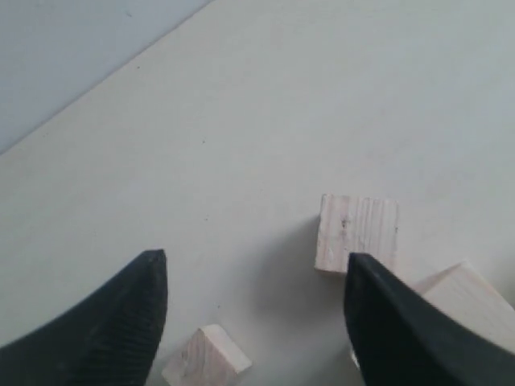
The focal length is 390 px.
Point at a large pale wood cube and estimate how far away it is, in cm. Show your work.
Location: (356, 224)
Endpoints: (318, 233), (396, 239)
Size in pixels = √((396 - 318)² + (239 - 233)²) = 78 px
True size ≈ 4.7 cm
Distance from the camera = focal length · true size / size in pixels = 390 · 4.7 / 78 = 23.5 cm
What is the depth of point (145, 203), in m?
0.35
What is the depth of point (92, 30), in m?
0.35
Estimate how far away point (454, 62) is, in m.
0.32
